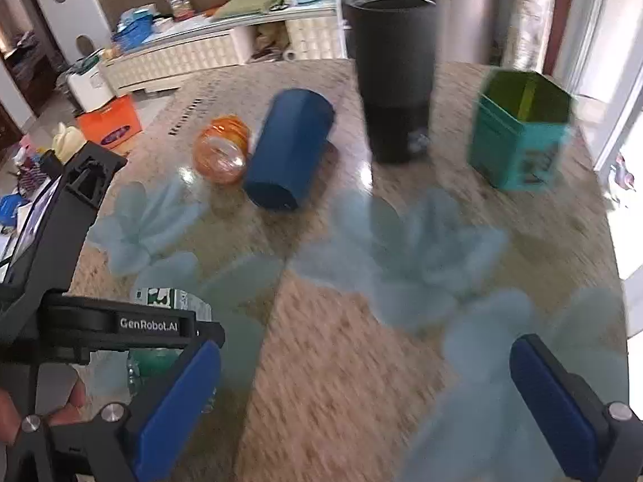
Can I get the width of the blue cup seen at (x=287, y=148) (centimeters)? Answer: I'd put it at 6.7 cm.
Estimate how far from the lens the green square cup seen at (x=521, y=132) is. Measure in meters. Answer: About 0.263 m.
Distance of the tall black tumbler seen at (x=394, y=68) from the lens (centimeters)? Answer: It's about 24.9 cm away.
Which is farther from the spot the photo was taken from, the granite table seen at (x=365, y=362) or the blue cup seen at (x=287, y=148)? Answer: The blue cup is farther.
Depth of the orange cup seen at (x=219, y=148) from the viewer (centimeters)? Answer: Close to 33.0 cm.
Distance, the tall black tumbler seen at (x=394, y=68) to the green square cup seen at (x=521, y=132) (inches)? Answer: Straight line: 4.7 in.
